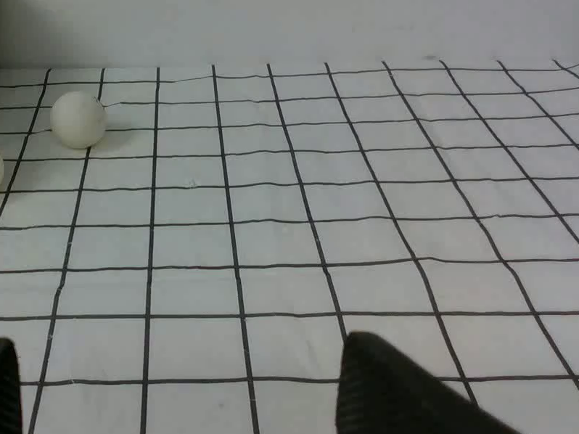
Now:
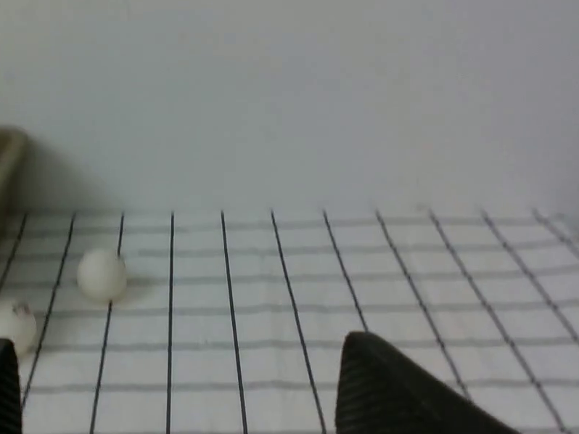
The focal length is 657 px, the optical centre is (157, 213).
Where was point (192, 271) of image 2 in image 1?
[179, 120]
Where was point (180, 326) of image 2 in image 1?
[164, 172]
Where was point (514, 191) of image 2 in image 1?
[535, 38]
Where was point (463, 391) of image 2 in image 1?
[479, 226]
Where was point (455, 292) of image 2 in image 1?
[469, 135]
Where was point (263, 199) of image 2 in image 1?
[259, 50]
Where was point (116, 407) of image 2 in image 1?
[92, 243]
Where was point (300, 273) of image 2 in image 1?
[299, 121]
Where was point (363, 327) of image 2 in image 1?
[368, 168]
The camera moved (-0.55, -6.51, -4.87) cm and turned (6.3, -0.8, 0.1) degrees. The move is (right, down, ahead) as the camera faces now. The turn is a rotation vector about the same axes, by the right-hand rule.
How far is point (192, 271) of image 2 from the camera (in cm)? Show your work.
In image 1: (179, 120)
Lens distortion: small
Without the rotation = (179, 120) rotated by (-6.3, 0.8, -0.1) degrees = (188, 193)
Disparity in y = 193 − 271 = -78 px
Pixels from centre = 193 − 213 = -20 px
Depth = (focal length × move down − pixels from centre × move ahead) ÷ disparity = (657 × (-6.51) − (-20) × (-4.87)) ÷ (-78) = (-4277.07 − 97.4) ÷ (-78) = -4374.47 ÷ (-78) = 56.1 cm
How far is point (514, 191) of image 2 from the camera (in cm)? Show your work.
In image 1: (535, 38)
Lens distortion: small
Without the rotation = (535, 38) rotated by (-6.3, 0.8, -0.1) degrees = (538, 112)
Disparity in y = 112 − 191 = -79 px
Pixels from centre = 112 − 213 = -101 px
Depth = (focal length × move down − pixels from centre × move ahead) ÷ disparity = (657 × (-6.51) − (-101) × (-4.87)) ÷ (-79) = (-4277.07 − 491.87) ÷ (-79) = -4768.94 ÷ (-79) = 60.4 cm
